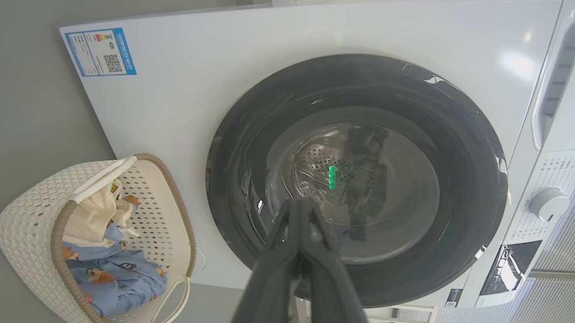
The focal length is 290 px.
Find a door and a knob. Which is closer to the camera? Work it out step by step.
Door: at (359, 85), depth ≈ 36.5 cm
Knob: at (549, 204), depth ≈ 42.3 cm
Comparison: 36.5 < 42.3
Closer: door
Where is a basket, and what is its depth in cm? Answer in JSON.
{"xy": [29, 219], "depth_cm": 34.0}
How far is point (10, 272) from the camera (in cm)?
36.8
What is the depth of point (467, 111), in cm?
35.0
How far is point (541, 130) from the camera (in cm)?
38.1
